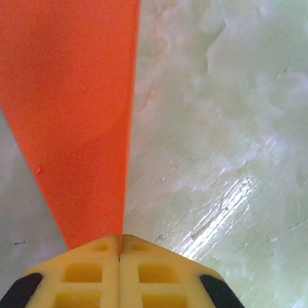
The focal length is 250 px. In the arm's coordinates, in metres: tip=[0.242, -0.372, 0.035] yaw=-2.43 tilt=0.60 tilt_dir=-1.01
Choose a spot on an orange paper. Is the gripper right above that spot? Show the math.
Orange paper: at (72, 96)
Spot straight below the gripper: (115, 223)
Gap right in the picture: about -0.020 m
Gap up in the picture: about 0.057 m
Picture right, in the arm's axes = (cos(yaw), sin(yaw)) = (cos(-2.43), sin(-2.43)) = (-0.757, -0.653)
Picture up, in the arm's axes = (-sin(yaw), cos(yaw)) = (0.653, -0.757)
Move = gap right * picture right + gap up * picture up = -0.020 * (-0.757, -0.653) + 0.057 * (0.653, -0.757) = (0.052, -0.030) m
Goal = tip + move = (0.242, -0.372) + (0.052, -0.030) = (0.294, -0.402) m
Distance to move = sqrt(0.052^2 + (-0.030)^2) = 0.060 m
Lined up (within 0.02 m)? 0.060 >= 0.02, so no
